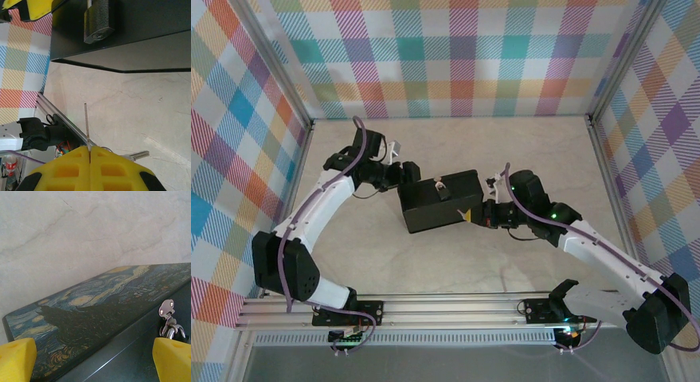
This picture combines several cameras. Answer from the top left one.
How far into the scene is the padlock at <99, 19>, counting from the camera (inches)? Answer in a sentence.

Measured from the camera, the padlock at <99, 19> is 4.9 inches away.

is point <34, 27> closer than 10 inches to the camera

No

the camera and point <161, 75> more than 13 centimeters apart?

Yes

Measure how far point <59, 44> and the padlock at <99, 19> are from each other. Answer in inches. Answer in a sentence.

The distance from point <59, 44> to the padlock at <99, 19> is 3.4 inches.

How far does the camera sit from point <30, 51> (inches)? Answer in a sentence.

From where the picture was taken, point <30, 51> is about 25.9 inches away.

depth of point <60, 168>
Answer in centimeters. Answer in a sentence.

The z-distance from the camera to point <60, 168> is 7.0 centimeters.

